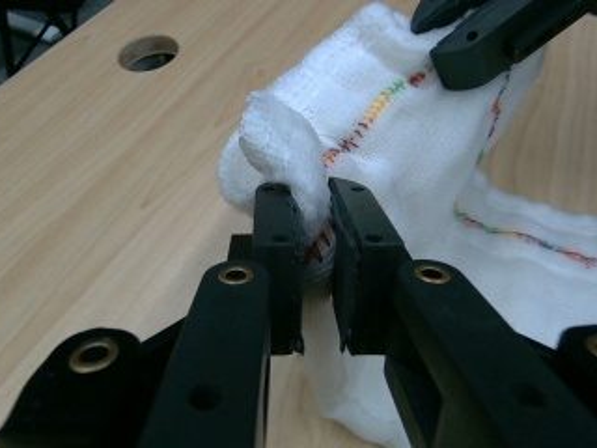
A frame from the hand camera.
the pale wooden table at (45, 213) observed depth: 0.236 m
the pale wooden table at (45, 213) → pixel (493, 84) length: 0.242 m
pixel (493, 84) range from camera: 0.134 m
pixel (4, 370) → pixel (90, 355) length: 0.175 m
